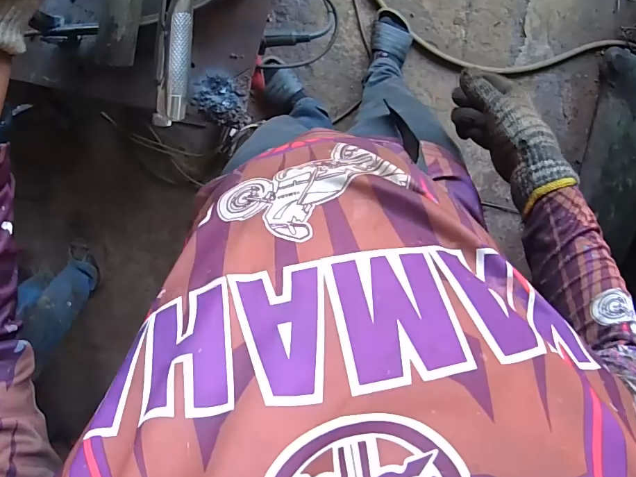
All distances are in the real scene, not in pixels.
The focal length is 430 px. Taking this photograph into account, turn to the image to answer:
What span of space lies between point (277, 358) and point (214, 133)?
1.144 m

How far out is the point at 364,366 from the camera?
0.197 metres

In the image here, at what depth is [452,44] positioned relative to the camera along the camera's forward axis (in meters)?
1.116

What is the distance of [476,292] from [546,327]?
0.170ft

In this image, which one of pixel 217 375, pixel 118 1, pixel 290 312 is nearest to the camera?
pixel 217 375

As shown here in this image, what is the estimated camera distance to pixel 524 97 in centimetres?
42.3

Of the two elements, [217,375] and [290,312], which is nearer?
[217,375]

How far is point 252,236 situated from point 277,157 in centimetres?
8.7

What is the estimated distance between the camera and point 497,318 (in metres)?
0.205

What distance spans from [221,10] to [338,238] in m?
0.217

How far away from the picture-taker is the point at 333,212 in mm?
252

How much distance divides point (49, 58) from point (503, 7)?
1.218 m

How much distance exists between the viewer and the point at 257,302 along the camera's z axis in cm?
22.4

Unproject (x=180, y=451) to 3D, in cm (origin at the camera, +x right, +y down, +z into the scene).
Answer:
(-5.6, 9.2, 16.0)

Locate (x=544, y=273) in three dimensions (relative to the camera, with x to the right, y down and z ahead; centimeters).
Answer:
(22.2, 3.1, 37.4)

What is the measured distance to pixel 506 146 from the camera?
411mm

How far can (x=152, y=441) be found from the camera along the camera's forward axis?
0.528 feet

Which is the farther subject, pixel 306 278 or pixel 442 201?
pixel 442 201

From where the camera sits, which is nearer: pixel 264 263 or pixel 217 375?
pixel 217 375

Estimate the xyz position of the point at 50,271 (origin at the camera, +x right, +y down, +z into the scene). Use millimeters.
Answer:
(-934, 115, 1294)

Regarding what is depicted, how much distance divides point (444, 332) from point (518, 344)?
0.131 feet

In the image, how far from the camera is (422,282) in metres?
0.226

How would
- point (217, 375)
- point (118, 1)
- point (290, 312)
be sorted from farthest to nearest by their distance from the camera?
point (118, 1) > point (290, 312) > point (217, 375)
